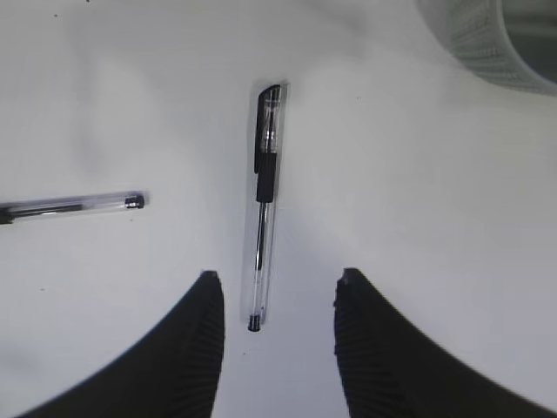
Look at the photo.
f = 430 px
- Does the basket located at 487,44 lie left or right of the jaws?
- Easy: right.
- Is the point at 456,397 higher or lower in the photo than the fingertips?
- In the photo, the point at 456,397 appears lower than the fingertips.
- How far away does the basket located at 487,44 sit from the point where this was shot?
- I'd estimate 0.164 m.
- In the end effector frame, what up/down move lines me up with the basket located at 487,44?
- Around 0.057 m up, I think.
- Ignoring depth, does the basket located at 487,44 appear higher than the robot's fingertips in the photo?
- Yes.
